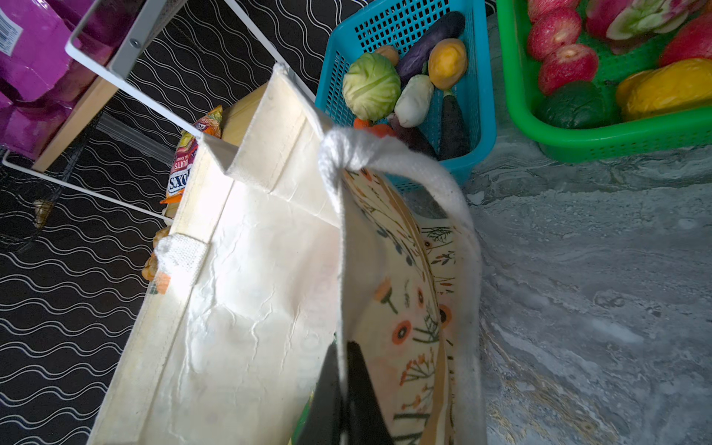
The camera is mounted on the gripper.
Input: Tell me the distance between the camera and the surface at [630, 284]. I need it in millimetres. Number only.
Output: 236
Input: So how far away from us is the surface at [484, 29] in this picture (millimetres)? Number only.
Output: 294
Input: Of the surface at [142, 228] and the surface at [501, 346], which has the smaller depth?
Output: surface at [501, 346]
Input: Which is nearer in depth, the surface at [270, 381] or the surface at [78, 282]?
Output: surface at [270, 381]
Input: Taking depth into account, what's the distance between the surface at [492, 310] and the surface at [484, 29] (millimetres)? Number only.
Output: 309
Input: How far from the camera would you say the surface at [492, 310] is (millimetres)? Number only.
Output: 286
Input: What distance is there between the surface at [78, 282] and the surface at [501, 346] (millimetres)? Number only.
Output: 882
